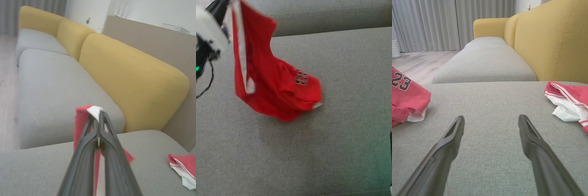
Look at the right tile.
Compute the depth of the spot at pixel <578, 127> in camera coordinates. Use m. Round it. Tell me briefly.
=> Around 0.25 metres.
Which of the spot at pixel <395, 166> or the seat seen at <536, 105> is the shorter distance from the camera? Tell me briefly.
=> The spot at pixel <395, 166> is closer.
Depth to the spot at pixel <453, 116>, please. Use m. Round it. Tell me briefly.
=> 0.28 metres from the camera.
